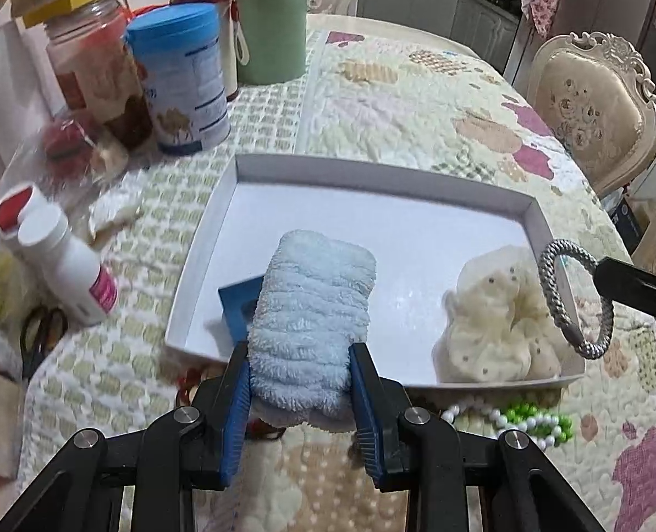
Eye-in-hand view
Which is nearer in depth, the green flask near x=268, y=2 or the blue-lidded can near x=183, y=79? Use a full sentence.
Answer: Of the green flask near x=268, y=2 and the blue-lidded can near x=183, y=79, nearest the camera position is the blue-lidded can.
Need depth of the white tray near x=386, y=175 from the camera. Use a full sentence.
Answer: The distance from the camera to the white tray near x=386, y=175 is 34.0 cm.
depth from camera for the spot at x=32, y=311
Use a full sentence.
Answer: Seen from the camera, the spot at x=32, y=311 lies at a depth of 23.3 cm.
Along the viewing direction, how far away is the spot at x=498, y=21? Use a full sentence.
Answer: From where the picture was taken, the spot at x=498, y=21 is about 190.4 cm away.
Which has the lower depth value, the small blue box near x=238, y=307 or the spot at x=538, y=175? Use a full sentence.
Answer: Comparing how far the small blue box near x=238, y=307 and the spot at x=538, y=175 are from the camera, the nearer is the small blue box near x=238, y=307.
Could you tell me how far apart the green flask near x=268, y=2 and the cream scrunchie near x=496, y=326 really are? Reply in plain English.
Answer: Straight-line distance, the green flask near x=268, y=2 to the cream scrunchie near x=496, y=326: 49.7 cm.
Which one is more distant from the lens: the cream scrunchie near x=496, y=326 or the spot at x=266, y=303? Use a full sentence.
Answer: Between the cream scrunchie near x=496, y=326 and the spot at x=266, y=303, the greater distance from the camera belongs to the cream scrunchie near x=496, y=326.
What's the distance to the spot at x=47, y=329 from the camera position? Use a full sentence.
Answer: The range from the camera to the spot at x=47, y=329 is 22.9 cm.
